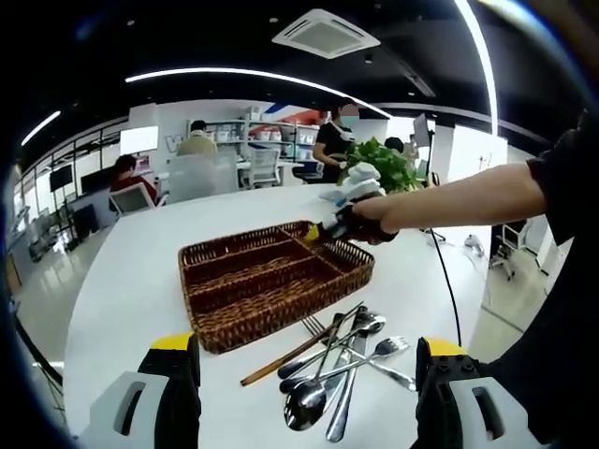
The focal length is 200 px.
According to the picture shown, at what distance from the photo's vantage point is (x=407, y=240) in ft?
1.99

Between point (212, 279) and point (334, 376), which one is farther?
point (212, 279)

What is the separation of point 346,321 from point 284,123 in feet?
15.48

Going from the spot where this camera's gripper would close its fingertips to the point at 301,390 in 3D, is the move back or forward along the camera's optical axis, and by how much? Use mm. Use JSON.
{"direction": "forward", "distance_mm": 60}

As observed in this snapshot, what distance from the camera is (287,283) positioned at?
367 mm

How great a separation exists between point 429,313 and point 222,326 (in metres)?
0.35

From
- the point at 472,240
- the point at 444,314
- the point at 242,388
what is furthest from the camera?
the point at 472,240

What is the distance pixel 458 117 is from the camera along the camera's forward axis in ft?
10.65

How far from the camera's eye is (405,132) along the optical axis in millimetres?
4381

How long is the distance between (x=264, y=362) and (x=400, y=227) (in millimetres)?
285

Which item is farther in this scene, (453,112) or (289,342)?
(453,112)

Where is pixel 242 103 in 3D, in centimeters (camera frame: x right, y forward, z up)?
(-151.0, 347.4, 308.6)

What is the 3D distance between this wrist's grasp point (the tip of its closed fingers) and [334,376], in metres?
0.15

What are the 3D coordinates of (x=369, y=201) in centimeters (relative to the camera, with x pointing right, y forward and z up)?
(10.2, 32.4, 6.7)

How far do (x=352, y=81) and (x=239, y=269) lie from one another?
481.6cm

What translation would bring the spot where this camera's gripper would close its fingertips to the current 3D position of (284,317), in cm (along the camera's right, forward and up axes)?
(-3.5, 14.9, -6.3)

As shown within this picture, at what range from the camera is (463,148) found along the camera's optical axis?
11.335ft

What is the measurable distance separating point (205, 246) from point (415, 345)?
0.45 metres

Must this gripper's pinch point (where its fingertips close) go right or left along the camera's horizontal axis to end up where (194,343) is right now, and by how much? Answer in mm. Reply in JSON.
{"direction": "left", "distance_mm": 63}

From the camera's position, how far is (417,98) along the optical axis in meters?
3.46

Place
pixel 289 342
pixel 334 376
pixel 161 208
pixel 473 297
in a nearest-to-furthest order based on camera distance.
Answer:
pixel 334 376 < pixel 289 342 < pixel 473 297 < pixel 161 208

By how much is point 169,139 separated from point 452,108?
256.47 inches

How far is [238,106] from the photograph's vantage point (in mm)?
3455

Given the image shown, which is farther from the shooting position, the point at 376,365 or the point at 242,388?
the point at 376,365

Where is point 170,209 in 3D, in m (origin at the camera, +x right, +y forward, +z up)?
(-0.635, 0.731, 0.143)

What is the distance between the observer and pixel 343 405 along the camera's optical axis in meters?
0.17

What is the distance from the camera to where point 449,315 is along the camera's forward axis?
301 mm
